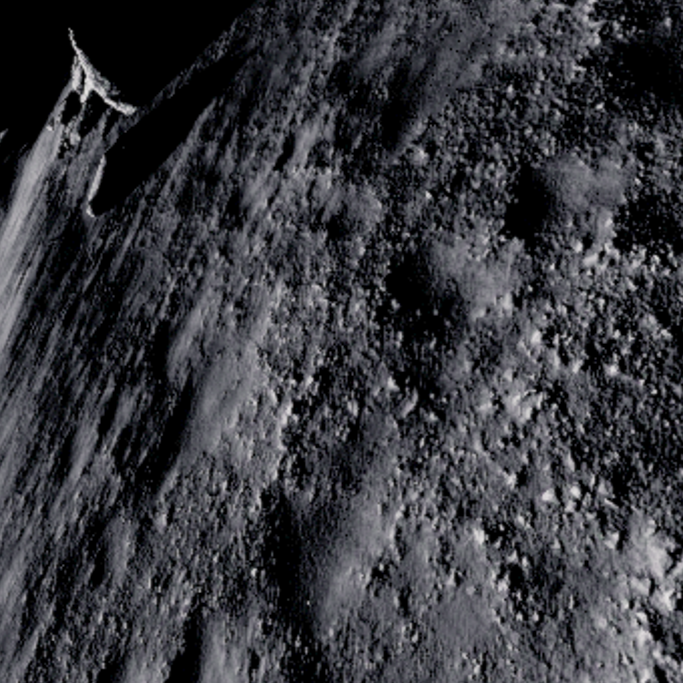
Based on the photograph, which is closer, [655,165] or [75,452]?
[655,165]

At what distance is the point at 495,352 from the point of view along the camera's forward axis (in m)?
4.31

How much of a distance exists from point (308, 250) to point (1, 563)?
19.6ft

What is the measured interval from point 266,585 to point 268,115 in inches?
271

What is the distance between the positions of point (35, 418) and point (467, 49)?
27.6ft

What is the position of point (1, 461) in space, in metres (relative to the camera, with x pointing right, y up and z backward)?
(-5.84, -2.04, -10.32)

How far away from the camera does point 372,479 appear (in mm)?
4446

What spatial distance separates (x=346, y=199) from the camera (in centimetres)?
640

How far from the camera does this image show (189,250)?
9000 millimetres

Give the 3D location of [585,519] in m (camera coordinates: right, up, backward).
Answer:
(1.12, -0.83, -3.39)

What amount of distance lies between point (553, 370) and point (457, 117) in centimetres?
288

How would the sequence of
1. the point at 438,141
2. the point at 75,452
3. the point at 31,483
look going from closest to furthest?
1. the point at 438,141
2. the point at 75,452
3. the point at 31,483

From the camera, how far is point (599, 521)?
11.0ft

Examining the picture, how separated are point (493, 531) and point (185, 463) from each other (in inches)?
135

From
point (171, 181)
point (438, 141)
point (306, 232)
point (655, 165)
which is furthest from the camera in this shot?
point (171, 181)

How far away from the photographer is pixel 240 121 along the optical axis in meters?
9.83

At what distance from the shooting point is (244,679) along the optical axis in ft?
14.2

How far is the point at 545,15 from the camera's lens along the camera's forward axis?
574cm

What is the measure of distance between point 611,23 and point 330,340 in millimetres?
3223

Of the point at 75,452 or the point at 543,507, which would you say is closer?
the point at 543,507

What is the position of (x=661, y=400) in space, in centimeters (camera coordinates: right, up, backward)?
(149, -26, -344)

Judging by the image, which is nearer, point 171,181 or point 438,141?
point 438,141

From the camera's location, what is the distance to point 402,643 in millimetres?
3690
